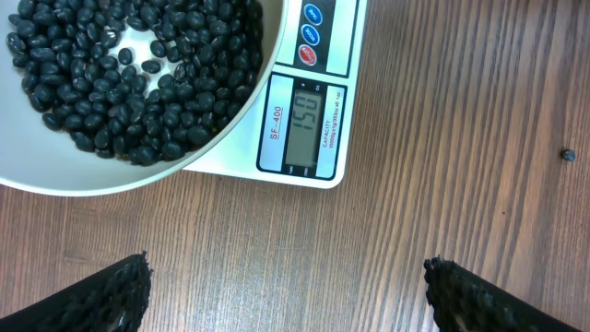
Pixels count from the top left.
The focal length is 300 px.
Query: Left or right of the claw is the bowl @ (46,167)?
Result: Left.
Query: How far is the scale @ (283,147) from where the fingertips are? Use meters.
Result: About 0.118 m.
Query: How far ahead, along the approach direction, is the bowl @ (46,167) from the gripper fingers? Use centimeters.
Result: About 5.2 cm.
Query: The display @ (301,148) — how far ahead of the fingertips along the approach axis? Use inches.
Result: About 4.7 in.
